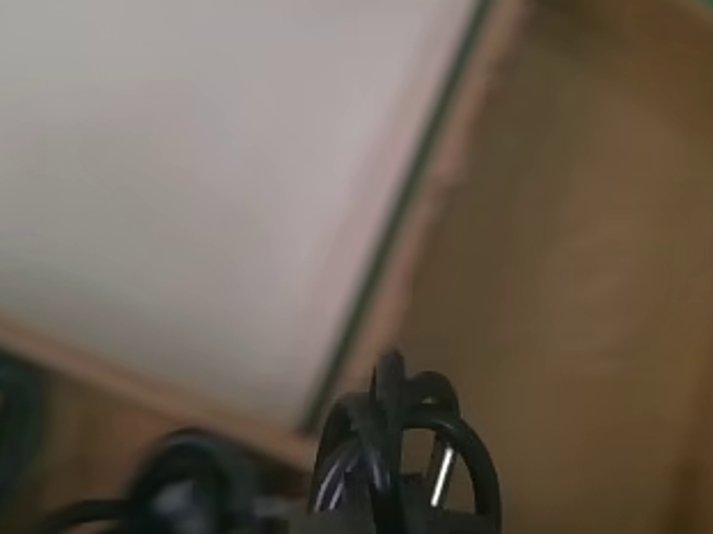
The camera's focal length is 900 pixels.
> What distance separates pixel 384,5 from the camera?
A) 132.7 cm B) 38.3 cm C) 71.3 cm
B
> Could you estimate how far pixel 317,324 is from the camera?
A) 15.8 cm B) 23.6 cm C) 35.4 cm
C
> distance from pixel 292,500 to pixel 661,124?
A) 39.1 cm B) 90.9 cm C) 59.6 cm D) 25.6 cm
D
> Is pixel 661,124 more in the foreground than pixel 170,273?
A) Yes B) No
B
